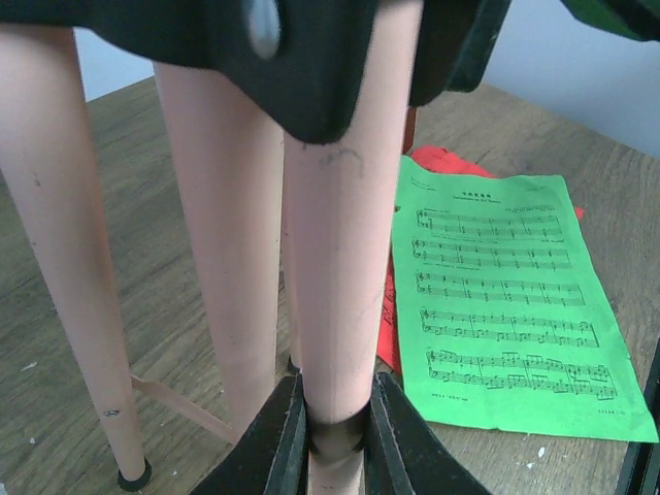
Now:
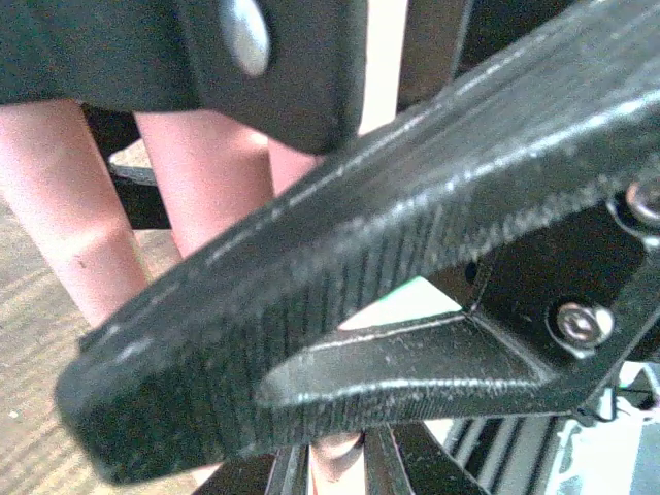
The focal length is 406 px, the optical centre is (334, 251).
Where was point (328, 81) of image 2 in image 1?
moved
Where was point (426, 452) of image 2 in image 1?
on the gripper
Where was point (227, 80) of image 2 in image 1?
moved
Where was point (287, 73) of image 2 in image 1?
moved
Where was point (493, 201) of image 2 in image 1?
out of view
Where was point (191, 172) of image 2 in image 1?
moved
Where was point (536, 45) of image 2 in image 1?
out of view
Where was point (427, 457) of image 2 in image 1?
on the gripper
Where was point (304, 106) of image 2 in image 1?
moved
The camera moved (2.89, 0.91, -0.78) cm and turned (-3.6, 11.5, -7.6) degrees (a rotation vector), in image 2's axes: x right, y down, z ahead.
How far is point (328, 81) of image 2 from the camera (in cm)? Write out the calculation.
Same point in image 1: it moved, so can't triangulate
Estimated depth ≈ 3.4 cm
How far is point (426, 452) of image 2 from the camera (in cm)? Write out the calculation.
Same point in image 1: it moves with the camera, so can't triangulate
Estimated depth ≈ 5.9 cm
